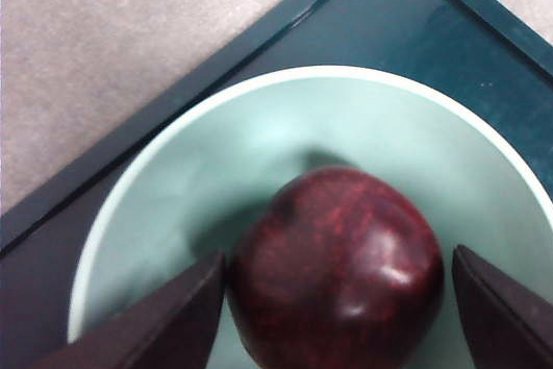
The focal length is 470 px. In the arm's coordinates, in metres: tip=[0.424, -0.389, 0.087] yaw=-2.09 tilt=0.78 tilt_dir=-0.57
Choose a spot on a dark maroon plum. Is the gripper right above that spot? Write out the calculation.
Dark maroon plum: pixel (338, 276)
Going straight down, the gripper lands at: (345, 260)
Error right in the picture ≈ -0.002 m
Error up in the picture ≈ -0.006 m
Picture right, in the arm's axes = (cos(yaw), sin(yaw)) = (cos(-2.09), sin(-2.09)) = (-0.496, -0.868)
Picture up, in the arm's axes = (-sin(yaw), cos(yaw)) = (0.868, -0.496)
Move = error right × picture right + error up × picture up = -0.002 × (-0.496, -0.868) + (-0.006) × (0.868, -0.496) = (-0.004, 0.005) m
New position = tip + move = (0.424, -0.389) + (-0.004, 0.005) = (0.420, -0.384) m
Length of the move = √((-0.004)² + 0.005²) = 0.006 m
Lined up (within 0.02 m)? 0.006 < 0.02, so yes
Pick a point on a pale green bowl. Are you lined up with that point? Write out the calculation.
Pale green bowl: pixel (311, 120)
Going straight down, the gripper lands at: (345, 260)
Error right in the picture ≈ -0.009 m
Error up in the picture ≈ 0.047 m
Picture right, in the arm's axes = (cos(yaw), sin(yaw)) = (cos(-2.09), sin(-2.09)) = (-0.496, -0.868)
Picture up, in the arm's axes = (-sin(yaw), cos(yaw)) = (0.868, -0.496)
Move = error right × picture right + error up × picture up = -0.009 × (-0.496, -0.868) + 0.047 × (0.868, -0.496) = (0.045, -0.015) m
New position = tip + move = (0.424, -0.389) + (0.045, -0.015) = (0.469, -0.404) m
Length of the move = √(0.045² + (-0.015)²) = 0.047 m
Lined up (within 0.02 m)? 0.047 ≥ 0.02, so no
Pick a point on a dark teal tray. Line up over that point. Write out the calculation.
Dark teal tray: pixel (467, 54)
Going straight down, the gripper lands at: (345, 260)
Error right in the picture ≈ 0.056 m
Error up in the picture ≈ 0.098 m
Picture right, in the arm's axes = (cos(yaw), sin(yaw)) = (cos(-2.09), sin(-2.09)) = (-0.496, -0.868)
Picture up, in the arm's axes = (-sin(yaw), cos(yaw)) = (0.868, -0.496)
Move = error right × picture right + error up × picture up = 0.056 × (-0.496, -0.868) + 0.098 × (0.868, -0.496) = (0.057, -0.097) m
New position = tip + move = (0.424, -0.389) + (0.057, -0.097) = (0.481, -0.486) m
Length of the move = √(0.057² + (-0.097)²) = 0.113 m
Already lined up (within 0.02 m)? 0.113 ≥ 0.02, so no
